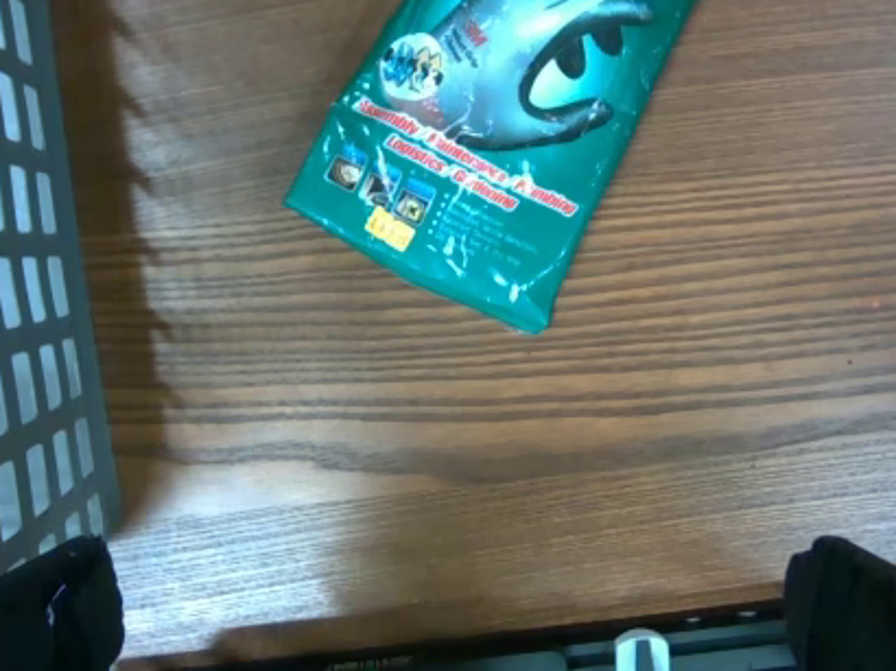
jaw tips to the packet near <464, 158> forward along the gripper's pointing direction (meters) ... 0.26
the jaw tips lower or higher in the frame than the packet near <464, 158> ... lower
